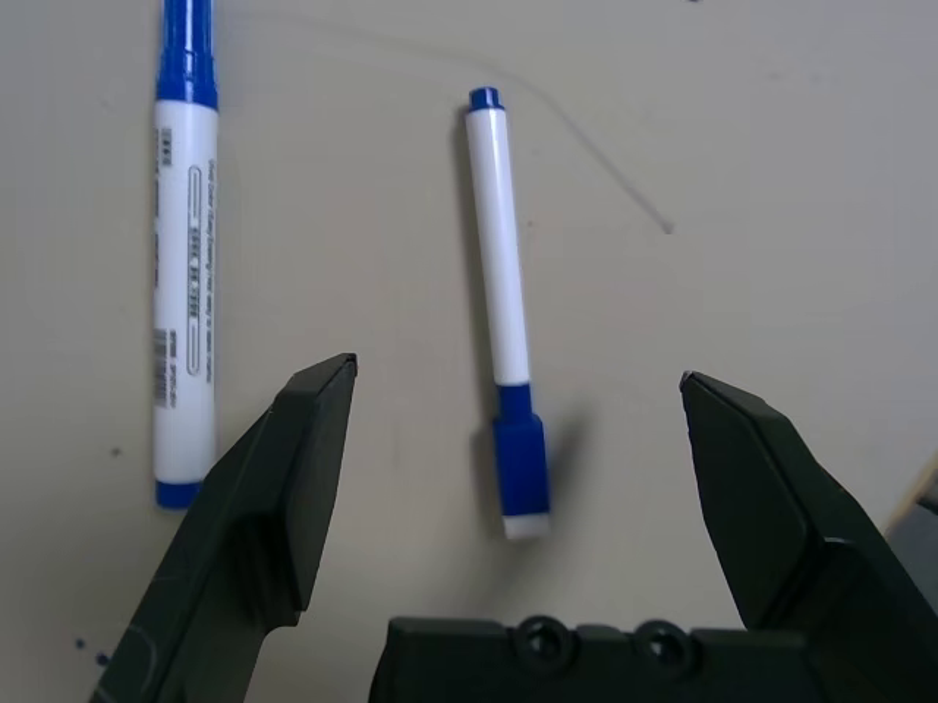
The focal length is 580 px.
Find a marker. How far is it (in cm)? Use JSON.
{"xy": [519, 431], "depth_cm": 15.2}
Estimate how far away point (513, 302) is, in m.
0.144
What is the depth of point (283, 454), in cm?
8.7
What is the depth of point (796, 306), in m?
0.154
